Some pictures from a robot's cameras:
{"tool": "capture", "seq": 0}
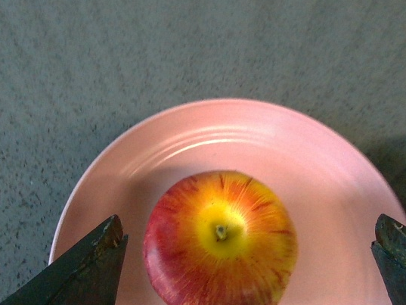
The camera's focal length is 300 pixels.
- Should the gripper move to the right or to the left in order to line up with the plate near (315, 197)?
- right
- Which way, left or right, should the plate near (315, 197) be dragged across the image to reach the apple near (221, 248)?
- left
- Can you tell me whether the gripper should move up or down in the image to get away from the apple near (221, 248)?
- up
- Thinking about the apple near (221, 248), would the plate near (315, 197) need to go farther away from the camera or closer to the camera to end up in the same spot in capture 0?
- closer
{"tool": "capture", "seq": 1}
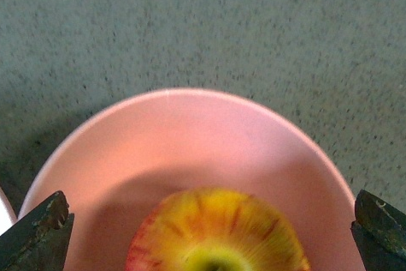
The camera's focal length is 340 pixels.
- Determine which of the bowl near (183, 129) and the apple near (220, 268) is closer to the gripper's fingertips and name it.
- the apple
